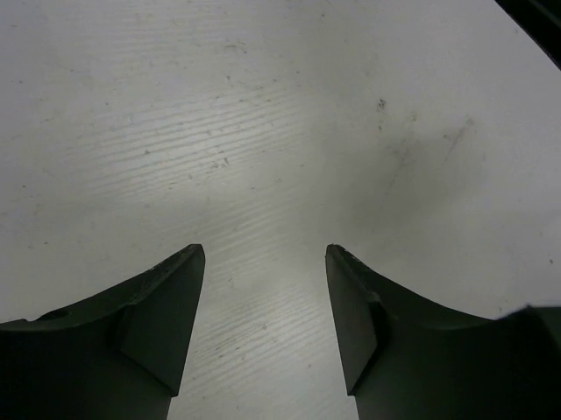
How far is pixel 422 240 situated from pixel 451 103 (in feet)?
0.399

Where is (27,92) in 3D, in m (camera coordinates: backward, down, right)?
(-0.162, -0.059, -0.118)

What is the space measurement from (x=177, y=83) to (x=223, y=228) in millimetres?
86

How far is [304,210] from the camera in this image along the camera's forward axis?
8.72 inches

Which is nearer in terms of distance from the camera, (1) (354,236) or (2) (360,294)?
(2) (360,294)

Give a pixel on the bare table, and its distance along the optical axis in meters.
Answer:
(263, 105), 0.213 meters

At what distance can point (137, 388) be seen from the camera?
0.082 meters

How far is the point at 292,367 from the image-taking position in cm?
21.1

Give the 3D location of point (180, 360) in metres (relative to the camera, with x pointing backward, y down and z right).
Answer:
(-0.117, 0.050, -0.032)

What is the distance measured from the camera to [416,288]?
258 millimetres

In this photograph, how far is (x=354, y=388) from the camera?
10.2 cm

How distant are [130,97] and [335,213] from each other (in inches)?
5.60

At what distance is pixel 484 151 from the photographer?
302 mm

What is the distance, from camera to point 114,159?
0.176 meters

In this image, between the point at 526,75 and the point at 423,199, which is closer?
the point at 423,199

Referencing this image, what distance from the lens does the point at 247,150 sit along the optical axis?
20.7cm

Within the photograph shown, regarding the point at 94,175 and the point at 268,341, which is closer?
the point at 94,175

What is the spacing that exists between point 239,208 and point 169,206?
0.040 m
